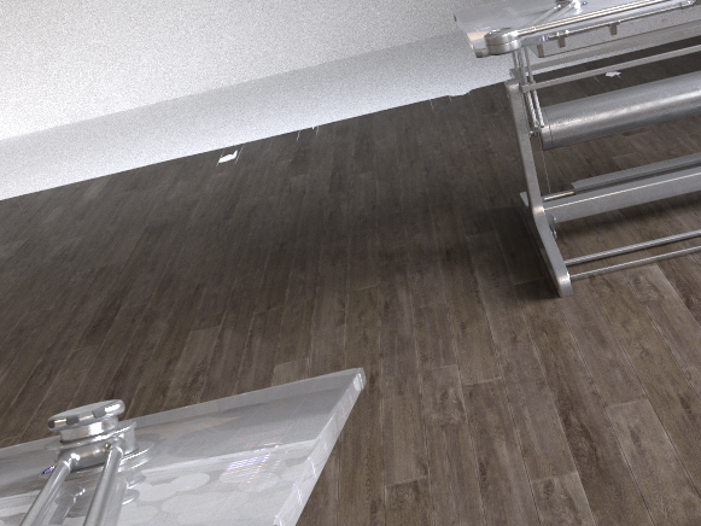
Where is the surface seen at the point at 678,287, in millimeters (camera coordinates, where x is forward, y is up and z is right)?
(3045, -72, 952)

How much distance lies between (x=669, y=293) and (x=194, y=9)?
18.5ft

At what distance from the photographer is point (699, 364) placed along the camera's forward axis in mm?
2618

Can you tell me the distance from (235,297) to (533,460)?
5.62ft

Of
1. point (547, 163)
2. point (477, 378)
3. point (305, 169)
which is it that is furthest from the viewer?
point (305, 169)

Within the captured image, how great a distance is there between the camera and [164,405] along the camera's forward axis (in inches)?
126

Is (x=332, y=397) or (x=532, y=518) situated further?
(x=532, y=518)

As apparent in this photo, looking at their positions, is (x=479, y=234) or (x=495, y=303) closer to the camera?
(x=495, y=303)

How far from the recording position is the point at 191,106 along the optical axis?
7.67 m

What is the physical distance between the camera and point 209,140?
21.3 ft

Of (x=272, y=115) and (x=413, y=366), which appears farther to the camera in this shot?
(x=272, y=115)

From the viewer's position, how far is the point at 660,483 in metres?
2.21

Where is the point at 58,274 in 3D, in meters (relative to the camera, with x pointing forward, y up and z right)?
(4.69, -0.05, -1.25)

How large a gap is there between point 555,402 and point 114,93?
619 centimetres

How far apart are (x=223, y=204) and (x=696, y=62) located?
2509 millimetres

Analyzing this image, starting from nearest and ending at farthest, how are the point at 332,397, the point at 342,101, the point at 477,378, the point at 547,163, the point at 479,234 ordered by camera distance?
the point at 332,397 < the point at 477,378 < the point at 479,234 < the point at 547,163 < the point at 342,101

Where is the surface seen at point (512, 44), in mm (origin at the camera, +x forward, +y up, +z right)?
(2779, 574, 424)

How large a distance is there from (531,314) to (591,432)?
0.72 metres

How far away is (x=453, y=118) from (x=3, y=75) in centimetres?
409

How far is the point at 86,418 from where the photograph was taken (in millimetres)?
1283

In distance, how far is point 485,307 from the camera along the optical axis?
3.26 metres

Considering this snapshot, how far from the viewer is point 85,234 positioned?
5.18 m

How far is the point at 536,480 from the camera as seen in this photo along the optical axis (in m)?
2.34
